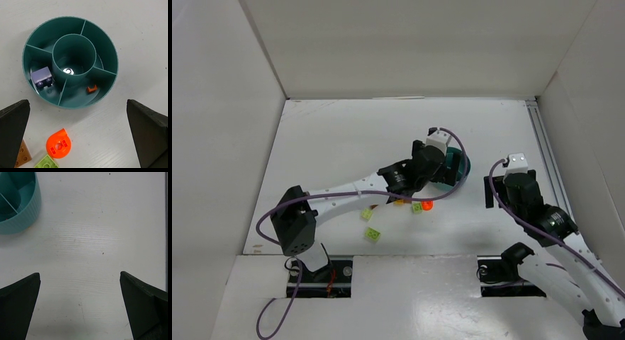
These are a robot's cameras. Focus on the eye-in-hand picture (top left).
The purple brick at (42, 76) is at a depth of 27 centimeters.
Along the camera's viewing axis, the lime green brick at (46, 166) is 28 centimeters out.
From the viewpoint of this photo, the surface at (91, 124) is 33 centimeters away.
The range from the camera to the brown plate at (23, 154) is 29 centimeters.
The camera is separated from the teal bowl at (70, 62) by 32 centimeters.
